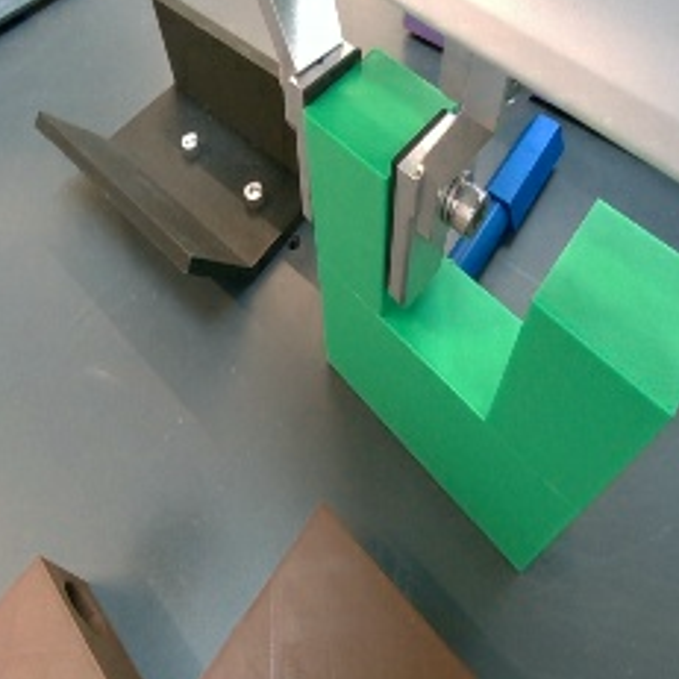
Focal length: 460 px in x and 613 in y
Q: Let me know the depth of point (x=554, y=304). Measure in cm. No need to be exact.
A: 10 centimetres
Q: Depth of point (x=22, y=57) minus depth of point (x=248, y=307), in cm? No need to be exact.
A: 10 centimetres
Q: depth from camera for point (x=460, y=136)
Measure in cm. No need to be exact.
A: 11 centimetres
